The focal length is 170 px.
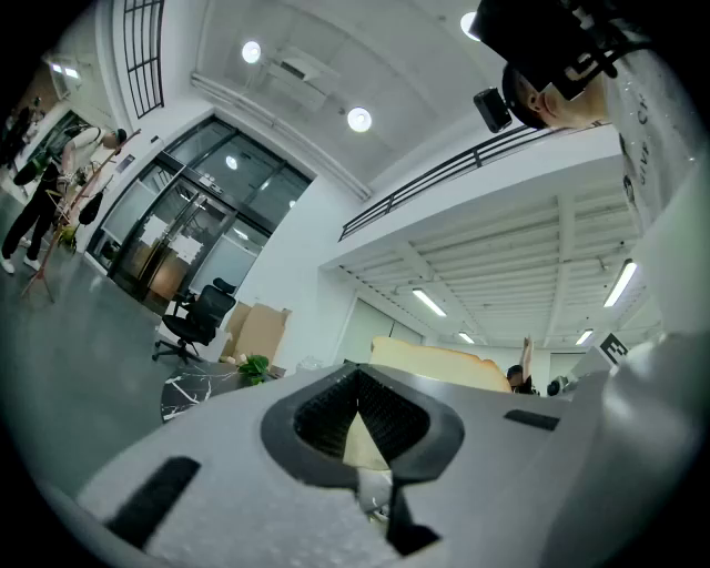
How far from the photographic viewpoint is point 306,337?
130.04 inches

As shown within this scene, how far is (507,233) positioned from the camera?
59.61 inches

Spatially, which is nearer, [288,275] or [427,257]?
[427,257]

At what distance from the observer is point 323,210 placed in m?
3.883

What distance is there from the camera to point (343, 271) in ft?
13.162

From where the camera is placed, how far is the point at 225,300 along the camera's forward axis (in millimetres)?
1924

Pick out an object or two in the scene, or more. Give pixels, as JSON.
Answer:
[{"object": "bread", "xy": [443, 367]}]

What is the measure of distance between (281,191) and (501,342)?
296.29 inches

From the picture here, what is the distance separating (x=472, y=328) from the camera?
387.6cm

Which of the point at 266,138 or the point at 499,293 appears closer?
the point at 499,293

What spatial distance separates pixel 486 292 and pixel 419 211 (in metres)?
2.125

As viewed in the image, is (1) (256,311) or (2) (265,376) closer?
(2) (265,376)

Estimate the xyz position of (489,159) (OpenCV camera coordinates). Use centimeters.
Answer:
(159.2, -145.9, 139.1)

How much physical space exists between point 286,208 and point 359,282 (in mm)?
2569

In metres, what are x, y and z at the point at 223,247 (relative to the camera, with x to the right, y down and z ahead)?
(-2.681, -0.695, 2.861)

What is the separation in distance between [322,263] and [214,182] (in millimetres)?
3075

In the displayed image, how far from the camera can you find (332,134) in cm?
333.5

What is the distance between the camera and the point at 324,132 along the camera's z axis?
10.863ft
